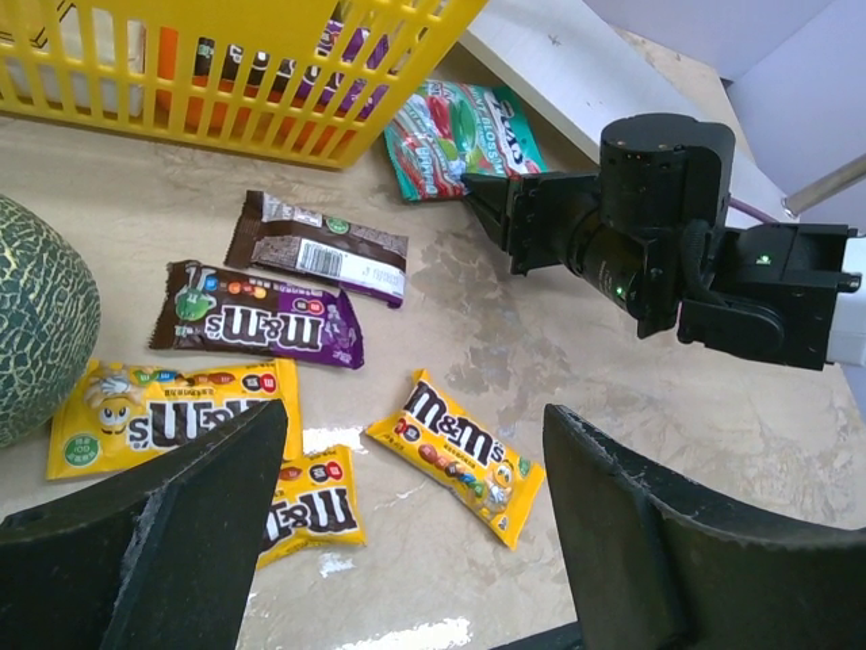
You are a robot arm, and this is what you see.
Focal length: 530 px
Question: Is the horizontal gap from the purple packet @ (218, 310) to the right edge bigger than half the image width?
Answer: yes

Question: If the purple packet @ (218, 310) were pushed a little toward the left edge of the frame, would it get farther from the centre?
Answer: yes

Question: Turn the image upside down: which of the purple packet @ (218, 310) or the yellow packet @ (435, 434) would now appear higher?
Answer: the yellow packet

